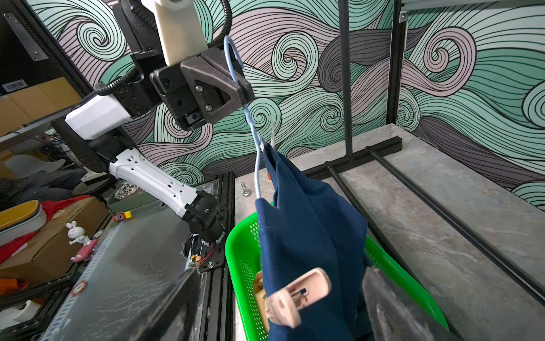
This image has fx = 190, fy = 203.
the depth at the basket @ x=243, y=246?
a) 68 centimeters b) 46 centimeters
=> b
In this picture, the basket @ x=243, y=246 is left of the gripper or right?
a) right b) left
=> b
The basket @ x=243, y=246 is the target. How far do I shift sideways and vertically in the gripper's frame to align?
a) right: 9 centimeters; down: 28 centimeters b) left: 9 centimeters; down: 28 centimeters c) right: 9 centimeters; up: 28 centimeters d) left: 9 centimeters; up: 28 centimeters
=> b
